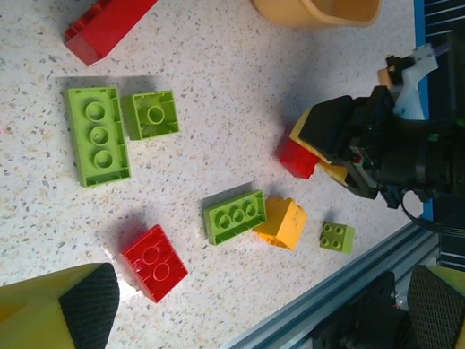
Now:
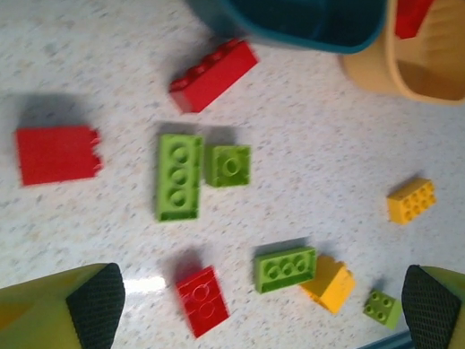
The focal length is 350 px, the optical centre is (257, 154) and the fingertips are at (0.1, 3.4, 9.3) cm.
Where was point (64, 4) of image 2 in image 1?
out of view
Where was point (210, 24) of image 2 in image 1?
out of view
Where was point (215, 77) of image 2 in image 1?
[115, 15]
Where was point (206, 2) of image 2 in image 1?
out of view
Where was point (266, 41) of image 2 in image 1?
out of view
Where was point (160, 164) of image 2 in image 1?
[74, 125]
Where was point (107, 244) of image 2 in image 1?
[28, 225]
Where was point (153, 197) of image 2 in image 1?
[73, 163]
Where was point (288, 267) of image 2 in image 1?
[238, 214]
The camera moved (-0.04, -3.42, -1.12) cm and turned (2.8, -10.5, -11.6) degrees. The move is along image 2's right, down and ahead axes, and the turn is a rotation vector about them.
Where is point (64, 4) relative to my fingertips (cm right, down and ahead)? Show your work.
In image 1: out of view, so can't triangulate
Estimated depth ≈ 21.6 cm
Right of the camera ≈ -12.1 cm
Down from the camera ≈ -9.4 cm
Offset = (right, down, depth) - fingertips = (-12.1, -9.4, 21.6) - (0.1, 3.4, 9.3) = (-12.2, -12.8, 12.3) cm
Between the fingers? no
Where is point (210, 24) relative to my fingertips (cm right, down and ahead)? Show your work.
In image 1: out of view, so can't triangulate
Estimated depth ≈ 25.2 cm
Right of the camera = (x - centre x) * depth / focal length = (210 - 257) * 25.2 / 350 = -3.4 cm
Down from the camera = (y - centre y) * depth / focal length = (24 - 154) * 25.2 / 350 = -9.4 cm
Offset = (right, down, depth) - fingertips = (-3.4, -9.4, 25.2) - (0.1, 3.4, 9.3) = (-3.5, -12.8, 15.9) cm
Between the fingers? no
